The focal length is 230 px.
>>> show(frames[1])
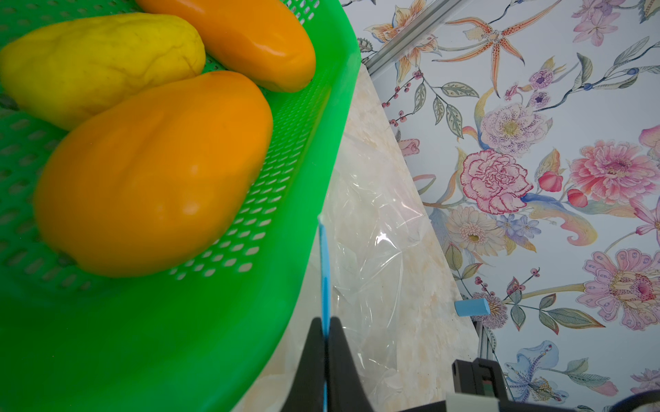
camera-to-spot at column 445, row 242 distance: 64.9 cm
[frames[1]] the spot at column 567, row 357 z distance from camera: 52.6 cm
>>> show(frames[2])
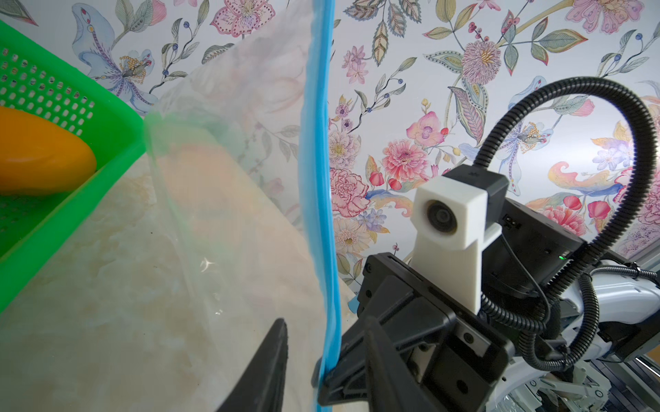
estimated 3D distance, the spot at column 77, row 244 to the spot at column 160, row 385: 16.0 cm
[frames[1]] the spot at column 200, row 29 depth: 17.5 cm
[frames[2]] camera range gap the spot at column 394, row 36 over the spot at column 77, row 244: 38.1 cm
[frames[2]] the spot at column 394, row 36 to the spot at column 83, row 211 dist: 71.4 cm
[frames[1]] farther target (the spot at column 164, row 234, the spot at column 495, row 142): The spot at column 495, row 142
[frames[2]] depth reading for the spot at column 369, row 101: 65.4 cm
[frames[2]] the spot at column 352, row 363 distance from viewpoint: 11.8 cm
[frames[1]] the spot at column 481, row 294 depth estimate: 61.1 cm
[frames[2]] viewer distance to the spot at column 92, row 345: 19.8 cm
